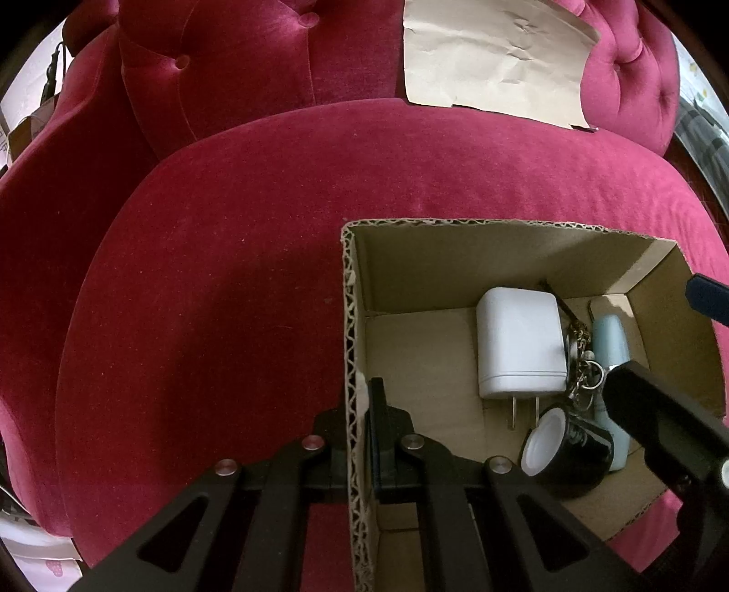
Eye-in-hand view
- The point at (x=331, y=510) from the point at (x=493, y=92), distance?
A: 29.7 cm
B: 44.4 cm
- B: 44.4 cm
- What is the distance between the point at (x=307, y=234) and the point at (x=315, y=340), measured point to point?
A: 3.7 cm
B: 5.3 cm
C: 7.5 cm
- C: 7.5 cm
- distance from camera to the point at (x=548, y=172)?
A: 19.5 cm
B: 36.3 cm
- A: 19.5 cm
- What's the z-distance of the point at (x=375, y=349) from the camera?
A: 13.8 cm
B: 23.9 cm
- A: 13.8 cm
- At what distance from the camera does the point at (x=315, y=340) appear?
A: 3.0 cm
B: 31.5 cm
C: 6.6 cm
D: 14.4 cm
- D: 14.4 cm
- Please determine whether the point at (x=427, y=272) is closer to the camera than the point at (x=307, y=234).
A: No
B: Yes
- B: Yes
